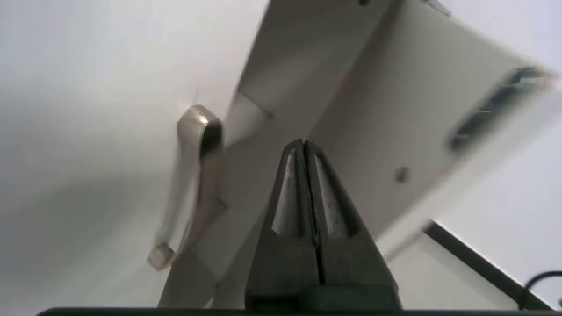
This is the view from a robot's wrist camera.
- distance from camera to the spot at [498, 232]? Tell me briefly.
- That's 83.0 centimetres.
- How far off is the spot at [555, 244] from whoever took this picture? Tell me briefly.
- Approximately 78.8 centimetres.
